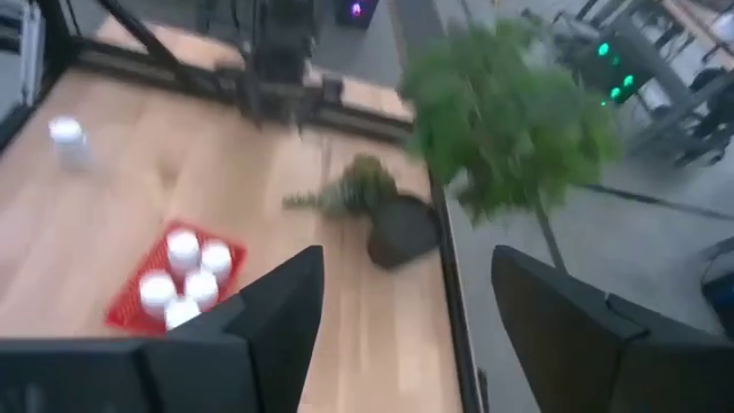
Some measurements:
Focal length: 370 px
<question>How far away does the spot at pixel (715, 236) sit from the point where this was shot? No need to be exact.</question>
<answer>291 centimetres, roughly.</answer>
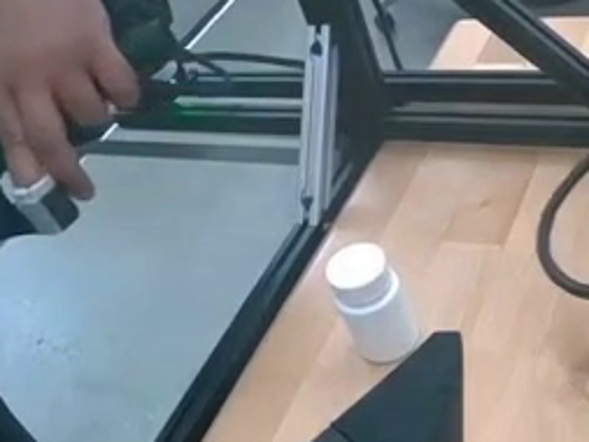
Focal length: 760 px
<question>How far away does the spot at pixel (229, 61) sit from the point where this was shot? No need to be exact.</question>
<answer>86 centimetres, roughly.</answer>
